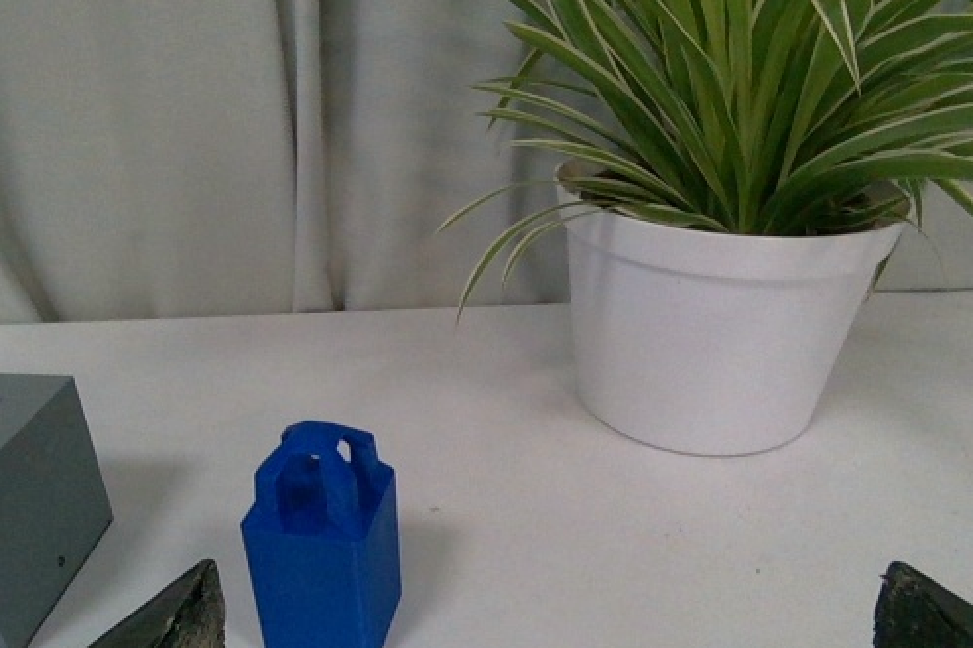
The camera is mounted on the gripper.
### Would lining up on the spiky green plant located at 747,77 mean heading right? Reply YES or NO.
YES.

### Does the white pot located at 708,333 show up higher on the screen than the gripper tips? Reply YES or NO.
YES.

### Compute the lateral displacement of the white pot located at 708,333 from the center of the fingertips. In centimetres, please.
right by 11.1

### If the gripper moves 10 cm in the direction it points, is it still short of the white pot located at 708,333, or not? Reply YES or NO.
YES.

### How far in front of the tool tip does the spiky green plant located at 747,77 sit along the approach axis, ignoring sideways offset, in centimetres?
30.9

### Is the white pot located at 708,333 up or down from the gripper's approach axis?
down

